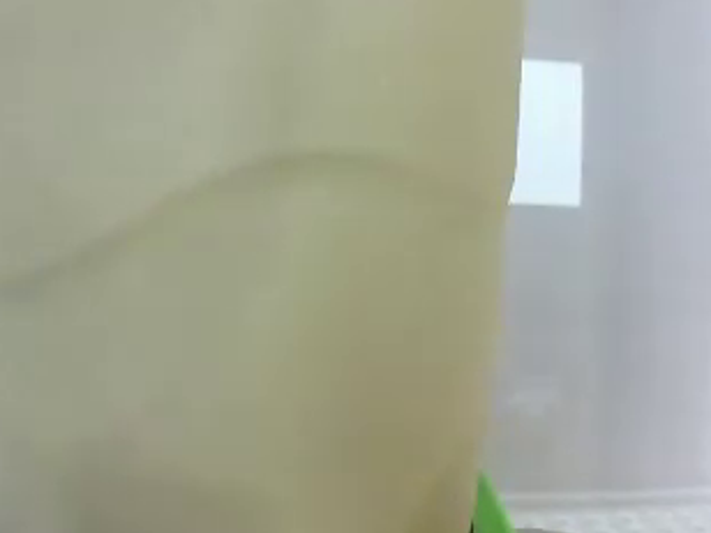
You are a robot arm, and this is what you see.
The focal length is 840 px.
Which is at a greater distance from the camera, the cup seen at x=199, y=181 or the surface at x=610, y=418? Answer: The surface at x=610, y=418 is the farther one.
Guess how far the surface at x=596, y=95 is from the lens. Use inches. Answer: That's 11.2 in.
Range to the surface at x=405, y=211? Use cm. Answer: I'd estimate 7.6 cm.
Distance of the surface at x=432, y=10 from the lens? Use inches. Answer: Somewhere near 2.8 in.
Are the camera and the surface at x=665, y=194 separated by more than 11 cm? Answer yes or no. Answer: yes
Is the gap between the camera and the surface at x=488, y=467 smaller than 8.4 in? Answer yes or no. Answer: no
